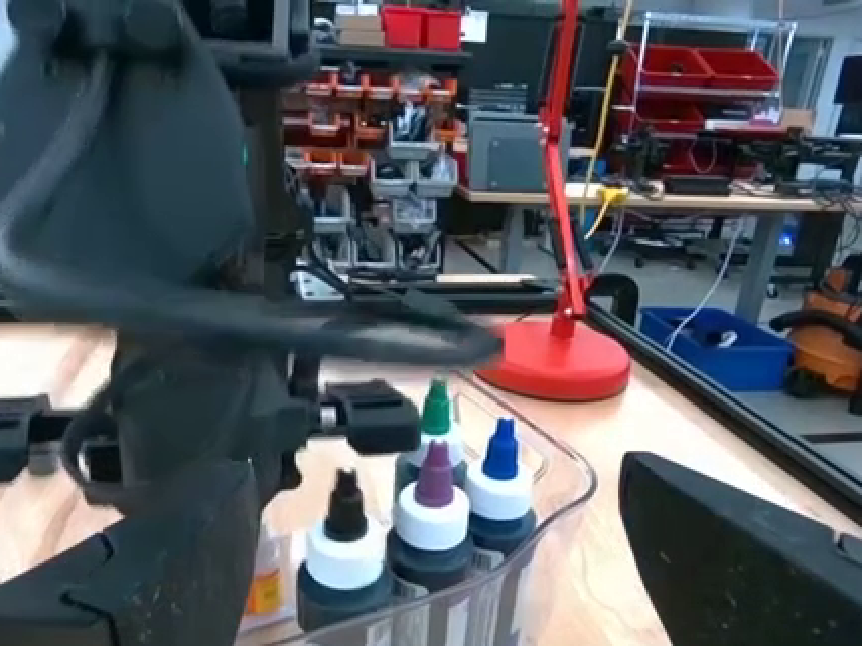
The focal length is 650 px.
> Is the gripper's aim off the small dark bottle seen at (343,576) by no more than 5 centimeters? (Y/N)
N
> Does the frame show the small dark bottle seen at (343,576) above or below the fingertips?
The small dark bottle seen at (343,576) appears below the fingertips in the frame.
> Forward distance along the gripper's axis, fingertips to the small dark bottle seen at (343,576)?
That'd be 8.7 centimeters.
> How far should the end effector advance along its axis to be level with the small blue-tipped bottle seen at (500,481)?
About 13.7 centimeters.
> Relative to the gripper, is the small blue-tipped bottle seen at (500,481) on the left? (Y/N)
N
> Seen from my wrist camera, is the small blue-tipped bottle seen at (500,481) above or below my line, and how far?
8.3 centimeters down relative to the gripper axis.
